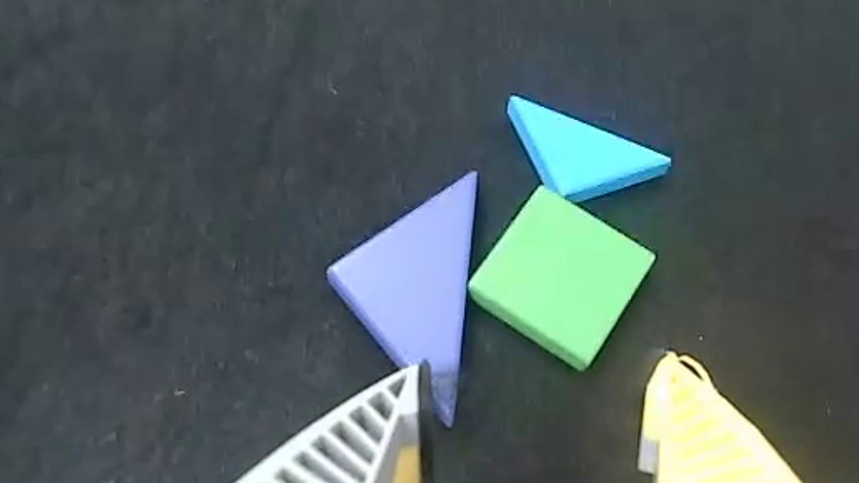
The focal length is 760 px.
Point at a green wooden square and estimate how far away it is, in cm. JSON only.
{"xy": [560, 275], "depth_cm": 18.5}
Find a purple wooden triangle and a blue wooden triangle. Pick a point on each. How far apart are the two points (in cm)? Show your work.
Purple wooden triangle: pixel (415, 285), depth ≈ 18.1 cm
Blue wooden triangle: pixel (585, 152), depth ≈ 20.1 cm
Difference in the image plane ≈ 5.6 cm
Depth difference = 20.1 − 18.1 = 2.0 cm
Straight-line distance = √(difference in the image plane² + depth difference²) = √(5.6² + 2.0²) = 5.9 cm
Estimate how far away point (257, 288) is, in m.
0.19
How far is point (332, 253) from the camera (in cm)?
19.3
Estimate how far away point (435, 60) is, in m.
0.22
